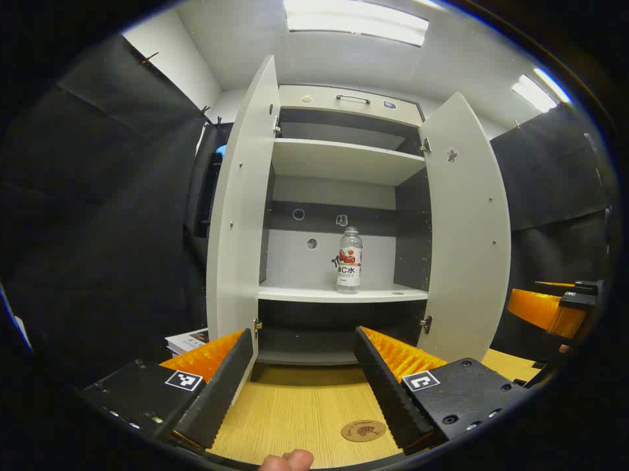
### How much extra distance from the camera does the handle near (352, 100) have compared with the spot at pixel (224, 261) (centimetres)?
Something like 32.2 centimetres.

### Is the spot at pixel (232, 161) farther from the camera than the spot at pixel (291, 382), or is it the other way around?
Farther: the spot at pixel (291, 382)

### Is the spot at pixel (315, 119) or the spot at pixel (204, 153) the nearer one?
The spot at pixel (315, 119) is closer to the camera.

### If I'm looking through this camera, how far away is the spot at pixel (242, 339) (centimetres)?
Close to 12.4 centimetres.

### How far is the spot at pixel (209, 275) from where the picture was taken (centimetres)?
I'd estimate 20.6 centimetres.

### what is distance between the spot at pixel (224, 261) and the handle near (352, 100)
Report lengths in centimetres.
I get 67.7 centimetres.

